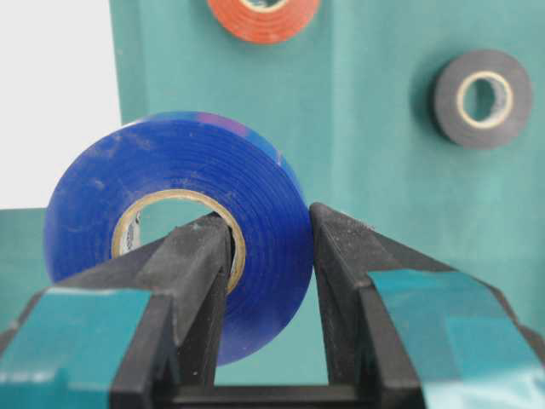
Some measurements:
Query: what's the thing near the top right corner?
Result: a roll of black or dark grey tape
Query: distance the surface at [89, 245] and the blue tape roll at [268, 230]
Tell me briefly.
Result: Straight line: 49 mm.
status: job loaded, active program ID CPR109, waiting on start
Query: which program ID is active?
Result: The active program ID is CPR109.
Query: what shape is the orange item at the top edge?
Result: round, like a ring
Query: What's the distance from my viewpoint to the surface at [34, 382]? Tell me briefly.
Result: Close to 71 mm.
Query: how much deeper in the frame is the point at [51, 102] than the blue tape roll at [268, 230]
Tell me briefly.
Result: Around 221 mm deeper.
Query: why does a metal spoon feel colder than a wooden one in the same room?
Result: Metal conducts heat away from your hand faster than wood does, so it feels colder at the same temperature.
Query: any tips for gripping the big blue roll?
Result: Close the fingers on its outer rim with even, moderate force so it doesn't slip or get squashed.
